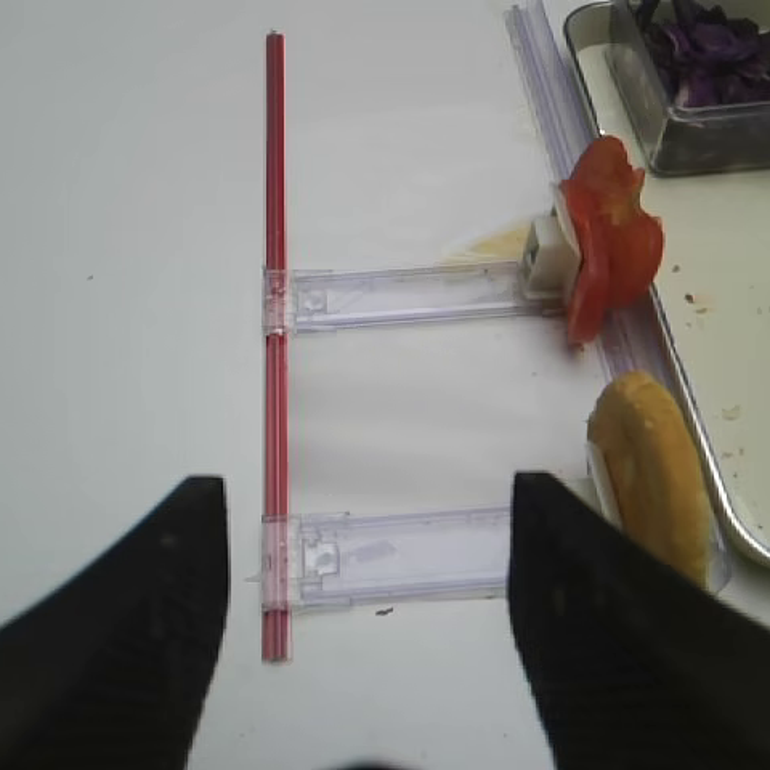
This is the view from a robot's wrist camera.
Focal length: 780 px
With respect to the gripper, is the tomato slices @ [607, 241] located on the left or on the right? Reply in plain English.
Compared with the jaws, the tomato slices @ [607, 241] is off to the right.

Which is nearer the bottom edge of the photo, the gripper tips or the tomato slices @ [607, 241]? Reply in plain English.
The gripper tips are closer to the bottom edge than the tomato slices @ [607, 241].

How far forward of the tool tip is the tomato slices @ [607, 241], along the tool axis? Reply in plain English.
Depth-wise, along the approach, the tomato slices @ [607, 241] lies in front of the fingers by 25.3 cm.

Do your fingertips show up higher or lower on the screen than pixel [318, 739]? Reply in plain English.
The fingertips are higher in the 2D image.

